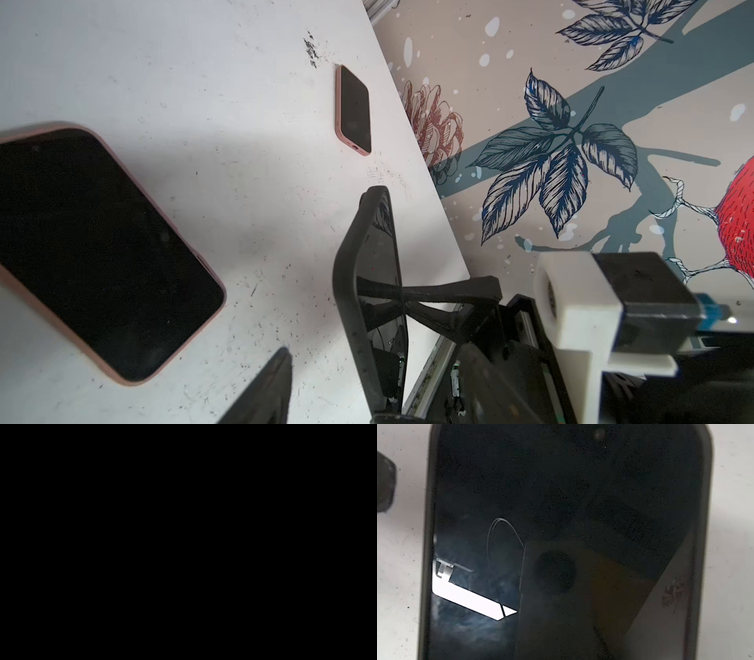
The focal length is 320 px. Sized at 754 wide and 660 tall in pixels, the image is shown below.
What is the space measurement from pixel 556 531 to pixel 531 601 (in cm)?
1.9

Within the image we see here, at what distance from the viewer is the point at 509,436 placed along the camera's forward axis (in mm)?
87

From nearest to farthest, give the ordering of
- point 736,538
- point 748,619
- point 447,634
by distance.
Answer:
1. point 447,634
2. point 748,619
3. point 736,538

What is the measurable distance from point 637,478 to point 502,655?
0.06 m

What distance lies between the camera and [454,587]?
0.08m

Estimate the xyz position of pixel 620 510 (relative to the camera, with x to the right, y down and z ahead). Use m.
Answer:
(0.014, -0.007, 0.087)

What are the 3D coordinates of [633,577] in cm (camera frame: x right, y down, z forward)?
(1.8, 0.9, 8.7)

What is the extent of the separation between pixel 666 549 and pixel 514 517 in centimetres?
4.0

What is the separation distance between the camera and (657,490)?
0.288ft

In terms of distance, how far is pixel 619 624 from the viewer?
85mm

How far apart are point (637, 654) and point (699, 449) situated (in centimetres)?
5.2

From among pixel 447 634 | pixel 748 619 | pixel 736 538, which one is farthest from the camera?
pixel 736 538

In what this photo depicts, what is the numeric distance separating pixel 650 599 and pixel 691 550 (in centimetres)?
1.6

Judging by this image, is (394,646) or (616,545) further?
(394,646)

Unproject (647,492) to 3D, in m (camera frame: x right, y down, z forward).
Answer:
(0.021, -0.011, 0.088)

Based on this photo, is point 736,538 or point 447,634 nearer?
point 447,634

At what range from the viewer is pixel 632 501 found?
0.09 m

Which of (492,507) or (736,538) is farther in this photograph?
(736,538)

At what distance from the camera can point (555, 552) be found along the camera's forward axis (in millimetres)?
86

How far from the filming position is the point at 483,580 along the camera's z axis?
0.278ft

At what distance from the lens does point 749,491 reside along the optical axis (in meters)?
0.28

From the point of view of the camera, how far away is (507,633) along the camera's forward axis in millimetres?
83

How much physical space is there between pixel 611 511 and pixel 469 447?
0.04m
